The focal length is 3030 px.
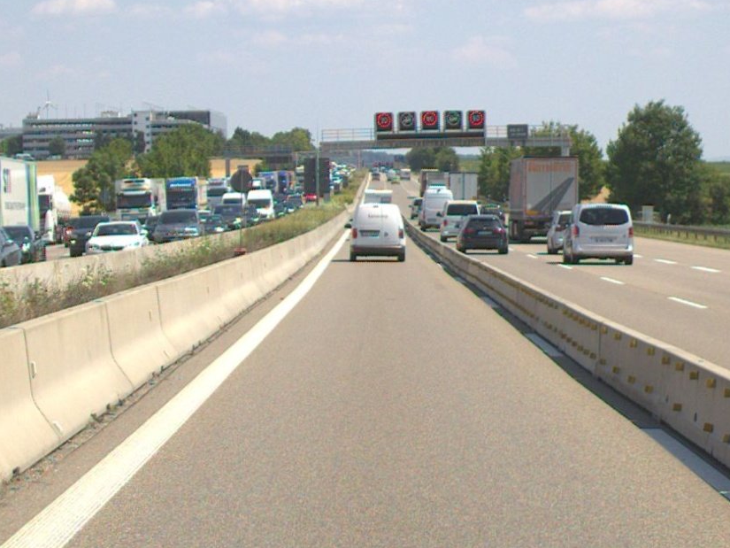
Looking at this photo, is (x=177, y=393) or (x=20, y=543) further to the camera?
(x=177, y=393)

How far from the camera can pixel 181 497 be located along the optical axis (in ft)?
55.3

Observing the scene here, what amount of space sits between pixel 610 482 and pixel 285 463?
2331mm

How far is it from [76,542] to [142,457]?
5220 mm

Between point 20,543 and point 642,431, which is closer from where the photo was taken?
point 20,543

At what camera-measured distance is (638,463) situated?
19065 mm

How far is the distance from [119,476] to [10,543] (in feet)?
12.3

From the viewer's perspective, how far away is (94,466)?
1911cm

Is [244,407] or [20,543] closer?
[20,543]

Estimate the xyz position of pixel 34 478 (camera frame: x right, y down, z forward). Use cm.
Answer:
(-188, 116, 1736)

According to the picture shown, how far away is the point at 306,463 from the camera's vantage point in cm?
1906

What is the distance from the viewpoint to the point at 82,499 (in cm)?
1678

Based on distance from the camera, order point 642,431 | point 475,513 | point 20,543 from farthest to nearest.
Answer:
point 642,431 → point 475,513 → point 20,543

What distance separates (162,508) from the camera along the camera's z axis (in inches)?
638

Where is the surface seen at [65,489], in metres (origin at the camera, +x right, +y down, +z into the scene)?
(-1.73, 1.23, 17.49)

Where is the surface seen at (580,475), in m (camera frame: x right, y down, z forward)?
(1.30, 1.21, 18.32)

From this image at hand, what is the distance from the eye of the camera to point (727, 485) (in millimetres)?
17584

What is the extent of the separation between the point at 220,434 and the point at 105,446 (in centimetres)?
127

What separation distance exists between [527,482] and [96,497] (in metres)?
2.70

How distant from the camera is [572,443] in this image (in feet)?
68.2

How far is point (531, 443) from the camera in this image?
20.8 metres

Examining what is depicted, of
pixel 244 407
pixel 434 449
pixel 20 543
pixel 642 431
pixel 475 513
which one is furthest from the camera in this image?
pixel 244 407

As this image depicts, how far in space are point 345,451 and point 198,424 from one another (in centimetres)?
300
